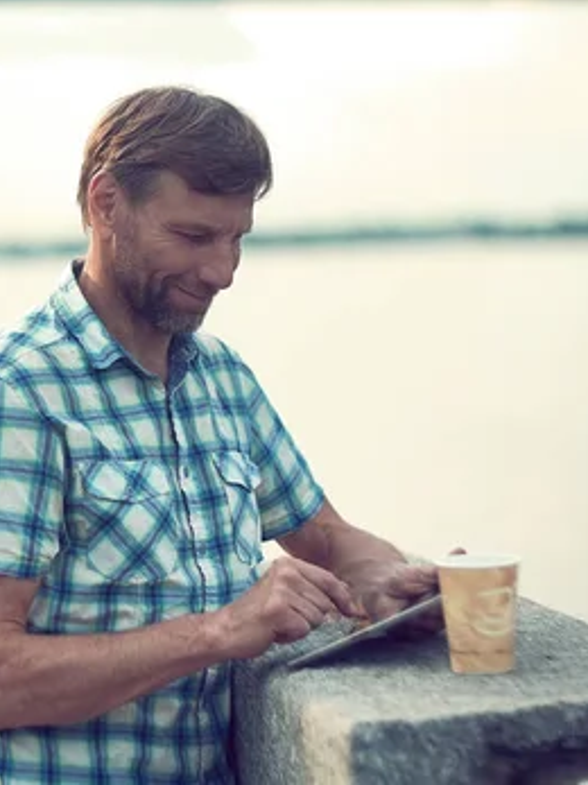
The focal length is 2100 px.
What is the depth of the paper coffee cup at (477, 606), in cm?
246.5
